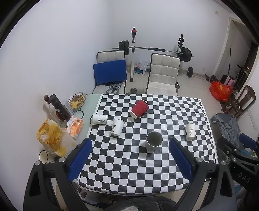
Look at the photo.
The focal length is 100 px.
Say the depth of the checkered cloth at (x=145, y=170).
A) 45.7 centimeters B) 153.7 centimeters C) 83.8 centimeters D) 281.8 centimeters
A) 45.7 centimeters
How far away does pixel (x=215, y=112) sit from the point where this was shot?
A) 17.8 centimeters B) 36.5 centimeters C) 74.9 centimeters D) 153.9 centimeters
D) 153.9 centimeters
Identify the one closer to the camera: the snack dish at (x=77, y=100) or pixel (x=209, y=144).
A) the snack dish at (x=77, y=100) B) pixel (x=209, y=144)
B) pixel (x=209, y=144)
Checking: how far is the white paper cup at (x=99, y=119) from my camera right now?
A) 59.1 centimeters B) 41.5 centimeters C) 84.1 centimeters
A) 59.1 centimeters
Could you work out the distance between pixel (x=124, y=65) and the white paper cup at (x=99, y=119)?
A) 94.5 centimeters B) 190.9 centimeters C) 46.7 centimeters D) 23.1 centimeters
A) 94.5 centimeters
